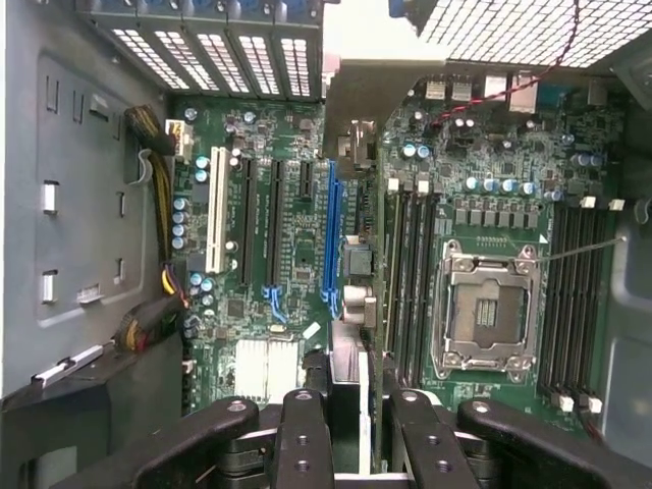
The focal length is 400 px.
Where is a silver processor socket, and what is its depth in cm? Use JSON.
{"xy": [486, 317], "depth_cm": 29.1}
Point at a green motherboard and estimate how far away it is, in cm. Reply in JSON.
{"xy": [296, 234], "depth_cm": 28.8}
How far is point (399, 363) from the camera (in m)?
0.29
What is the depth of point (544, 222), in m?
0.29
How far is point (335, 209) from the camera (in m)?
0.28
